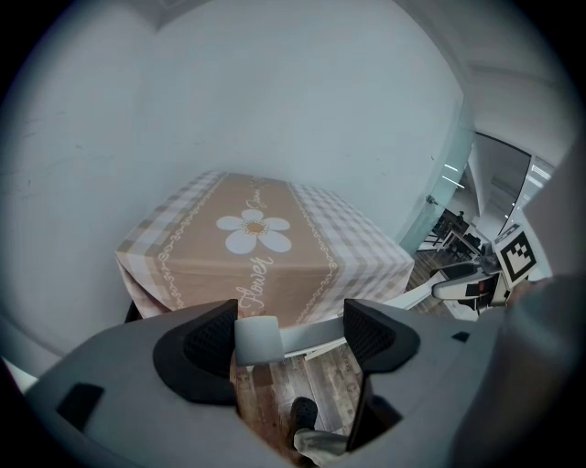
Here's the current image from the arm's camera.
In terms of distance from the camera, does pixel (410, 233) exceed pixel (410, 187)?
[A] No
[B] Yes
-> B
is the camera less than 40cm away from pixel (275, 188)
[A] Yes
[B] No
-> B
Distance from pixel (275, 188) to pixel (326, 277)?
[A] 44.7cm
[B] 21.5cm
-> A
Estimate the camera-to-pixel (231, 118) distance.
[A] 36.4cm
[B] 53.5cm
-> B
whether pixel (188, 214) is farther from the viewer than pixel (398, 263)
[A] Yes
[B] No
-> B
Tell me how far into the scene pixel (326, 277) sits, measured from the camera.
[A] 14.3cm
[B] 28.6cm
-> B
